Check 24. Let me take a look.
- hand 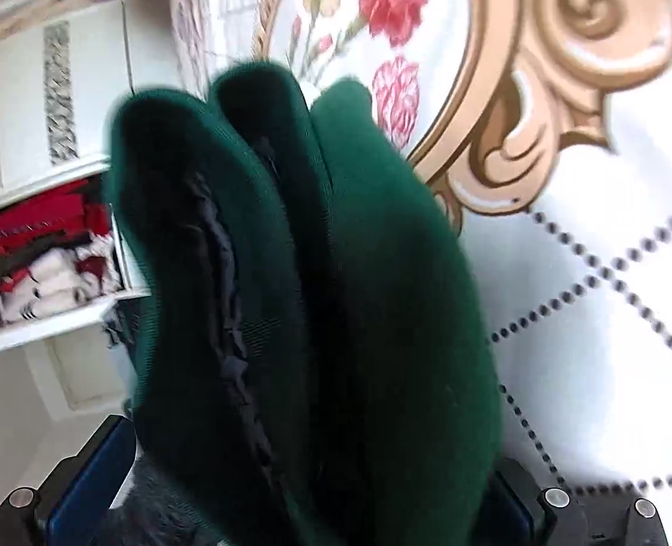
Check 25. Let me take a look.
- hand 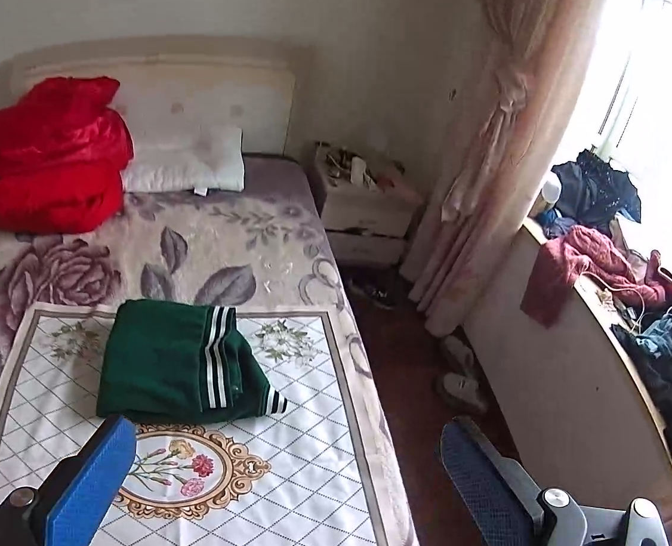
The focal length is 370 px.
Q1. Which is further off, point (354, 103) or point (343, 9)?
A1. Point (354, 103).

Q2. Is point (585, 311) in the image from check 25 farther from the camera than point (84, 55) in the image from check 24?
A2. No.

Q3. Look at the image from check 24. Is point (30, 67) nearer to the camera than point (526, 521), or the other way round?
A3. Point (526, 521).

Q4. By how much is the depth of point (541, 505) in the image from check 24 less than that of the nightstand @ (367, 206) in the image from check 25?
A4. 148.2 cm.

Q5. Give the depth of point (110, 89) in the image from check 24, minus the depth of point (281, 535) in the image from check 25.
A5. 71.2 cm.

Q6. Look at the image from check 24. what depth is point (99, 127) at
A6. 120.5 cm.

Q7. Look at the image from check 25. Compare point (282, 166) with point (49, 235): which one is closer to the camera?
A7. Point (49, 235).

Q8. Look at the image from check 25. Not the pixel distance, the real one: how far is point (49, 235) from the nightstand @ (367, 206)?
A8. 121.3 cm.

